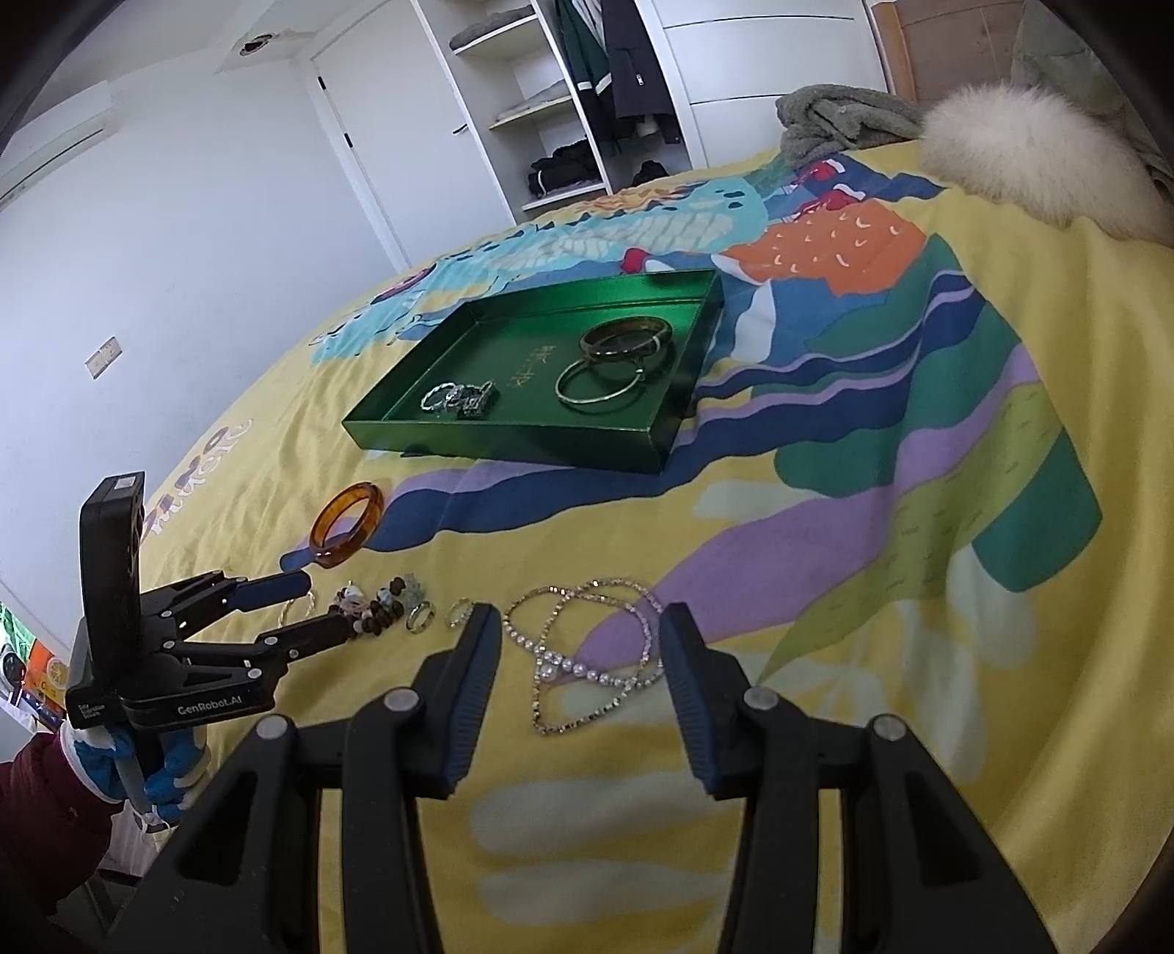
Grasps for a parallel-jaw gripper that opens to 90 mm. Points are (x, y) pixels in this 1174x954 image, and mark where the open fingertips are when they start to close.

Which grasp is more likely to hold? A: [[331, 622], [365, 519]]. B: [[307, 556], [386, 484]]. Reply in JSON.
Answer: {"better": "B", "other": "slips"}

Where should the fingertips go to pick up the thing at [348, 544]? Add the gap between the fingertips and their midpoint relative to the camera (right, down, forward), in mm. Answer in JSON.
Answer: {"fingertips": [[309, 563], [383, 481]], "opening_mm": 90, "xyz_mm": [-184, 21, 319]}

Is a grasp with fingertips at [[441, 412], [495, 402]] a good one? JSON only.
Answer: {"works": true}

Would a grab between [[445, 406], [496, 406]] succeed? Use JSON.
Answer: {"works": true}

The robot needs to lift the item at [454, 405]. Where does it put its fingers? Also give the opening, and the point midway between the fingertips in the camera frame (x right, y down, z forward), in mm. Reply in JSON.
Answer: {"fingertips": [[442, 410], [501, 394]], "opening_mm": 59, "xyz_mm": [-92, -77, 364]}

